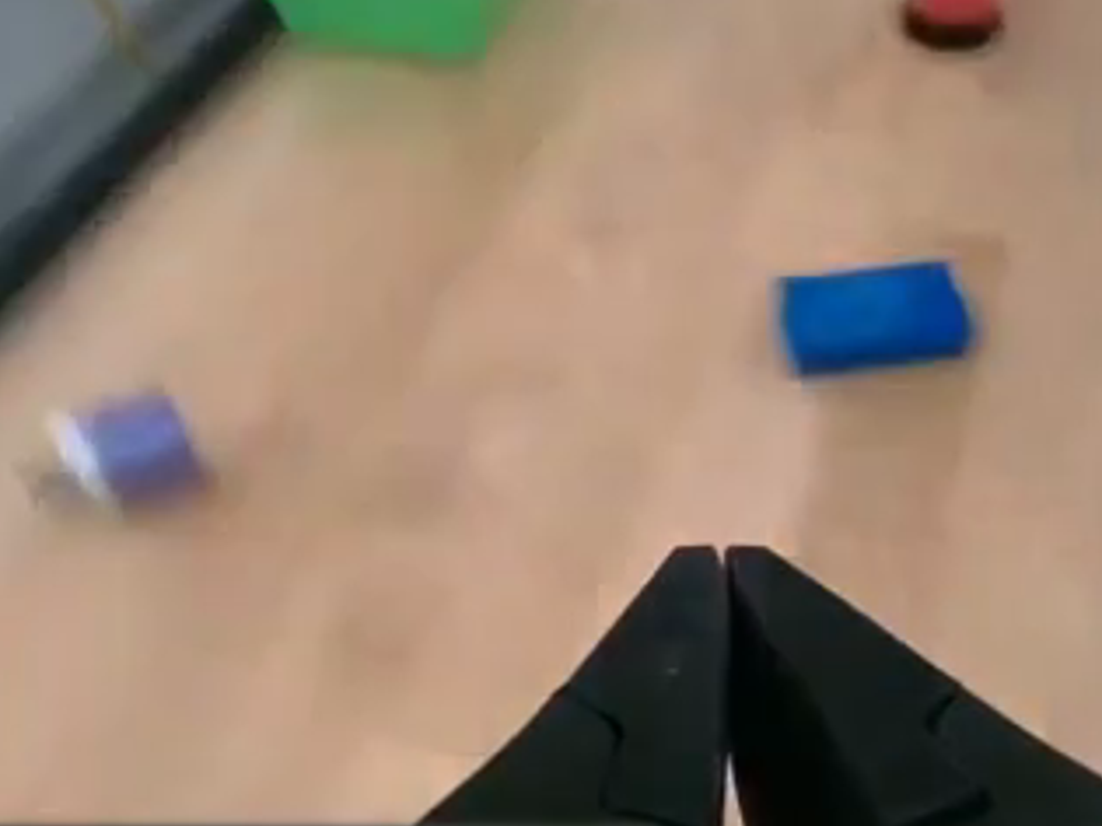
How far does the blue block at pixel (x=883, y=316) extend at its longest?
a. 6.3 centimeters b. 10.6 centimeters c. 3.8 centimeters d. 17.7 centimeters
-> a.
how wide the blue block at pixel (x=883, y=316) is?
a. 5.6 centimeters b. 3.4 centimeters
-> b.
